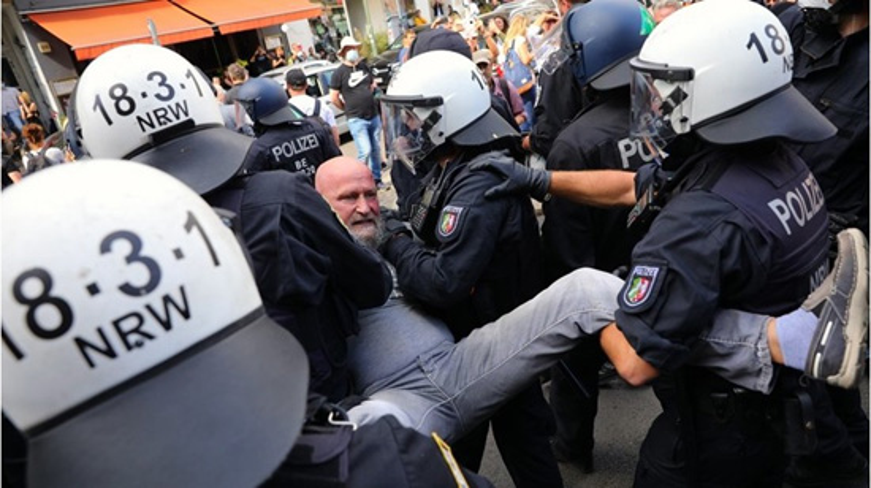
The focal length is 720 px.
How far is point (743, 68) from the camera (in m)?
1.411
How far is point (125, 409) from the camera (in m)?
0.943
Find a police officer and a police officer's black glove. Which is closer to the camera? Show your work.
Police officer: pixel (263, 203), depth ≈ 147.8 cm
Police officer's black glove: pixel (515, 179), depth ≈ 180.4 cm
Depths: 147.8 < 180.4
Answer: police officer
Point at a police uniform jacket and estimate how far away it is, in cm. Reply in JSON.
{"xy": [306, 268], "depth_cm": 148.1}
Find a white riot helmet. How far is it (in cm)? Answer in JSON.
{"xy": [157, 116], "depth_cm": 159.2}
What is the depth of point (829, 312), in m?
1.248
